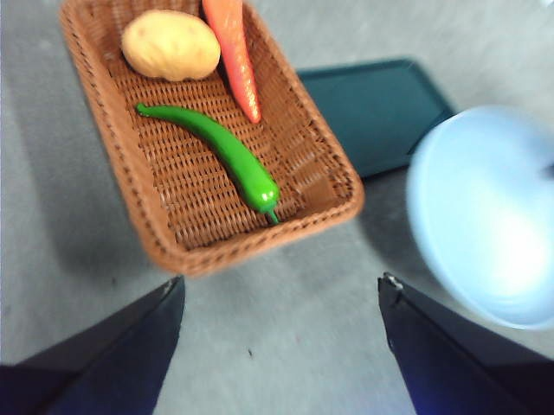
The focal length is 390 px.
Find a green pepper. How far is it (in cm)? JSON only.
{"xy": [221, 151], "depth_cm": 35.7}
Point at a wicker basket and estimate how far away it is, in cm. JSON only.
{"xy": [252, 246], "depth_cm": 29.5}
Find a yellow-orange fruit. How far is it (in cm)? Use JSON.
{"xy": [170, 44], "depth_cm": 36.0}
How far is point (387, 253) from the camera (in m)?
0.399
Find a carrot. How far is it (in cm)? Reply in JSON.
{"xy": [235, 56], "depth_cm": 39.5}
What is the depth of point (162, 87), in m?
0.397
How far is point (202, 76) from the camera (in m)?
0.398
